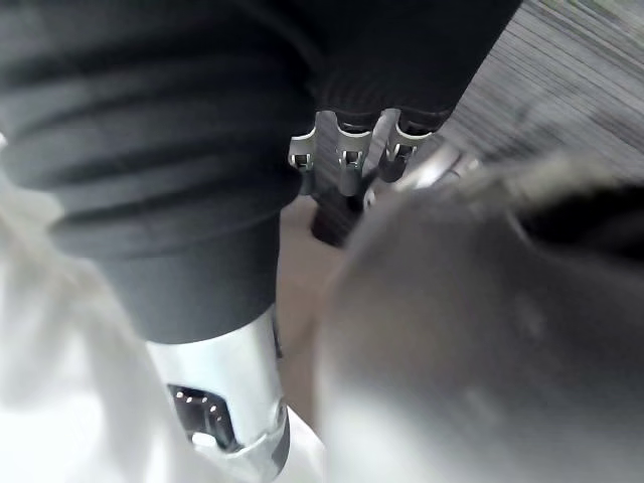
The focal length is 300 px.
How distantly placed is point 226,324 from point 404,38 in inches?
2.90

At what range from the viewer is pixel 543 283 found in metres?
0.106

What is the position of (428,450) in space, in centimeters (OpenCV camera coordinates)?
(3.1, 5.3, 8.2)

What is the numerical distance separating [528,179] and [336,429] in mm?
122

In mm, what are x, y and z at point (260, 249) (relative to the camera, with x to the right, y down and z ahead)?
(-11, -1, 63)

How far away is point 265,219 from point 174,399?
4.3 centimetres

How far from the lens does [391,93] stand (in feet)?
0.279

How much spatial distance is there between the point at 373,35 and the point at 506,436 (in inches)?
4.03

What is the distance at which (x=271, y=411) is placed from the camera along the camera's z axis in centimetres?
7.0

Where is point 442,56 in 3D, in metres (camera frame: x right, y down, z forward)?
(0.033, -0.050, 0.078)

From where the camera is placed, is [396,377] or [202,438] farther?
[396,377]

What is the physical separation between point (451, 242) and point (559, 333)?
4.7cm

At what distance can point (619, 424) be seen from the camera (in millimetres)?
65

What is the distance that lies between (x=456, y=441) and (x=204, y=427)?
2.56 inches

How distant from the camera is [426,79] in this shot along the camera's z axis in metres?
0.085

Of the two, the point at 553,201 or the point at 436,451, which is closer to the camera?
the point at 436,451

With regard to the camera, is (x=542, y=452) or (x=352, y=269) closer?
(x=542, y=452)

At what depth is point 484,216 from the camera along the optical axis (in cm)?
12.7

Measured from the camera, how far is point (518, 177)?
0.418ft

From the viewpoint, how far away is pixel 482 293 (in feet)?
0.359

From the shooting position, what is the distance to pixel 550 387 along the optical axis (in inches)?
3.30
